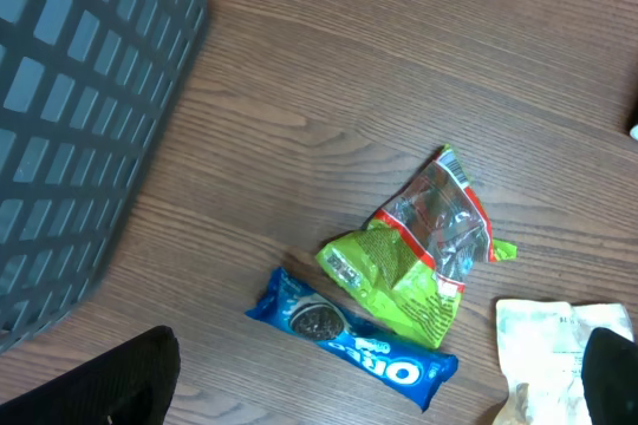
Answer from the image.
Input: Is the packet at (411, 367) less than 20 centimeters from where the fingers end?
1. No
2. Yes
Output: 1.
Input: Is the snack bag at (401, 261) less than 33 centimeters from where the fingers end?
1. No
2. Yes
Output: 2.
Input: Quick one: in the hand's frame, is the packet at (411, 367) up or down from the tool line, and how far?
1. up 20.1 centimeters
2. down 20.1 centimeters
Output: 2.
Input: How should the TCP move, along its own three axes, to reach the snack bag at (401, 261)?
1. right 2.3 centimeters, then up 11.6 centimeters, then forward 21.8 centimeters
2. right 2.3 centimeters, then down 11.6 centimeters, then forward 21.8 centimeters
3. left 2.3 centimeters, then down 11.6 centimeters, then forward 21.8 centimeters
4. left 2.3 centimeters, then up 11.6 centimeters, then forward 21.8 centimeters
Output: 2.
